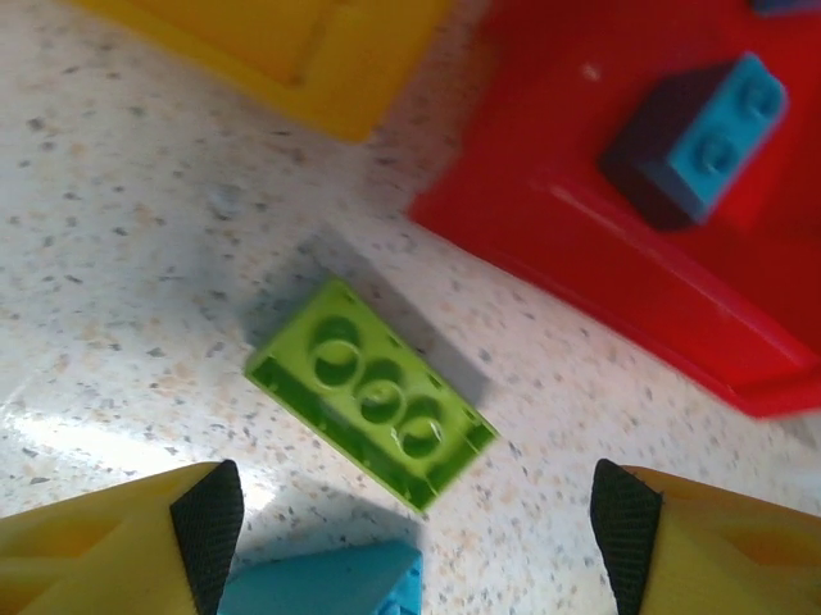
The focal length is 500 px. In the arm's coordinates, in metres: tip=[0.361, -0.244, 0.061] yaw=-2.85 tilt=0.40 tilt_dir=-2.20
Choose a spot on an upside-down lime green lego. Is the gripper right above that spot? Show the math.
Upside-down lime green lego: at (373, 391)
Where the gripper would land: (369, 406)
Error right in the picture ≈ 0.001 m
Error up in the picture ≈ 0.004 m
Picture right, in the arm's axes = (cos(yaw), sin(yaw)) = (cos(-2.85), sin(-2.85)) = (-0.958, -0.287)
Picture up, in the arm's axes = (-sin(yaw), cos(yaw)) = (0.287, -0.958)
Move = error right × picture right + error up × picture up = 0.001 × (-0.958, -0.287) + 0.004 × (0.287, -0.958) = (0.000, -0.004) m
New position = tip + move = (0.361, -0.244) + (0.000, -0.004) = (0.361, -0.248) m
Length of the move = √(0.000² + (-0.004)²) = 0.004 m
Lined up (within 0.02 m)? 0.004 < 0.02, so yes
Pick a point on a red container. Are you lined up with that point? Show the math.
Red container: at (616, 256)
Where the gripper would land: (369, 406)
Error right in the picture ≈ 0.046 m
Error up in the picture ≈ 0.042 m
Picture right, in the arm's axes = (cos(yaw), sin(yaw)) = (cos(-2.85), sin(-2.85)) = (-0.958, -0.287)
Picture up, in the arm's axes = (-sin(yaw), cos(yaw)) = (0.287, -0.958)
Move = error right × picture right + error up × picture up = 0.046 × (-0.958, -0.287) + 0.042 × (0.287, -0.958) = (-0.032, -0.053) m
New position = tip + move = (0.361, -0.244) + (-0.032, -0.053) = (0.329, -0.297) m
Length of the move = √((-0.032)² + (-0.053)²) = 0.062 m
Lined up (within 0.02 m)? 0.062 ≥ 0.02, so no
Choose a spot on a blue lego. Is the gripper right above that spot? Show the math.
Blue lego: at (326, 584)
Where the gripper would land: (369, 406)
Error right in the picture ≈ -0.014 m
Error up in the picture ≈ -0.050 m
Picture right, in the arm's axes = (cos(yaw), sin(yaw)) = (cos(-2.85), sin(-2.85)) = (-0.958, -0.287)
Picture up, in the arm's axes = (-sin(yaw), cos(yaw)) = (0.287, -0.958)
Move = error right × picture right + error up × picture up = -0.014 × (-0.958, -0.287) + (-0.050) × (0.287, -0.958) = (-0.001, 0.052) m
New position = tip + move = (0.361, -0.244) + (-0.001, 0.052) = (0.360, -0.192) m
Length of the move = √((-0.001)² + 0.052²) = 0.052 m
Lined up (within 0.02 m)? 0.052 ≥ 0.02, so no
